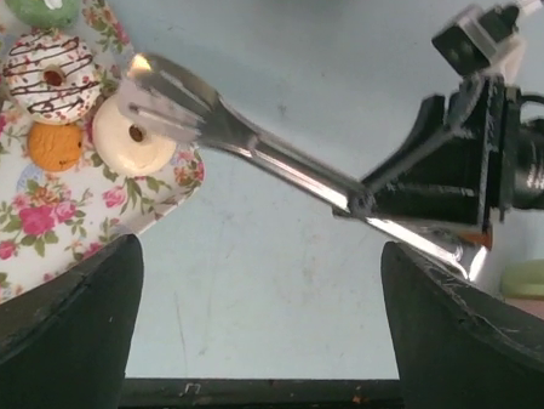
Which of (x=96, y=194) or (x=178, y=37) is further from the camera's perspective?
(x=178, y=37)

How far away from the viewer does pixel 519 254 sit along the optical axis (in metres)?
0.768

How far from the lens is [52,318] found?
0.089 m

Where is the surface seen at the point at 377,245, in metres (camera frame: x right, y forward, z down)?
(0.121, 0.601, 0.047)

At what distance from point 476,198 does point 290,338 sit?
27.4cm

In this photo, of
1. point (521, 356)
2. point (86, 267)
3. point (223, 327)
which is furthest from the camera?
point (223, 327)

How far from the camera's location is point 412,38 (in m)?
0.650

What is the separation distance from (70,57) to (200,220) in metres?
0.178

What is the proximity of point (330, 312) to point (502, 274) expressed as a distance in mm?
314

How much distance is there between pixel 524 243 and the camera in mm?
776

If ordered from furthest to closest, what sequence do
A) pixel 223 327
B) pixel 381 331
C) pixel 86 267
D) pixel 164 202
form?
pixel 381 331 → pixel 223 327 → pixel 164 202 → pixel 86 267

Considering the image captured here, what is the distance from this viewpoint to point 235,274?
498 millimetres

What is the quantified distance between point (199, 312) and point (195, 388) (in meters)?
0.069

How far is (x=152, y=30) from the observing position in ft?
1.497

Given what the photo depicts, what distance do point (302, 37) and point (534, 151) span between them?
29.1 centimetres

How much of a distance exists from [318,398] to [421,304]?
478 mm

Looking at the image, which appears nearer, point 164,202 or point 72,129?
point 72,129

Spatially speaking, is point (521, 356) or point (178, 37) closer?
point (521, 356)

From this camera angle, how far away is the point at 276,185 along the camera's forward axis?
528 millimetres

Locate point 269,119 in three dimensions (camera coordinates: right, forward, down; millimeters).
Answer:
(-3, 525, -86)

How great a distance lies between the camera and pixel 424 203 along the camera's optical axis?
12.93 inches

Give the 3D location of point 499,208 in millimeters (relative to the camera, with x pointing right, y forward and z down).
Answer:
(143, 328, 2)

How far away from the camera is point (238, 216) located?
50.1 centimetres
